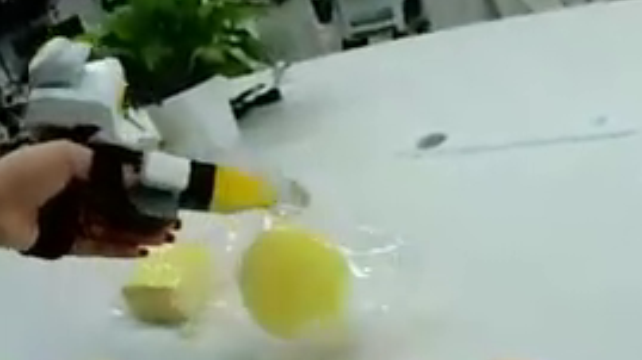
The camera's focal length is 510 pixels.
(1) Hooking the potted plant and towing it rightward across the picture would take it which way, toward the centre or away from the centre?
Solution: toward the centre
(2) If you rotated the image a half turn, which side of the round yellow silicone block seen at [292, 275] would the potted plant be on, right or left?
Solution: right
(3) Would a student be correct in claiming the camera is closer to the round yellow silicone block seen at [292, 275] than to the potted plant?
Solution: yes
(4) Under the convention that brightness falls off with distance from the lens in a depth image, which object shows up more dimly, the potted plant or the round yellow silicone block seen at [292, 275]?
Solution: the potted plant
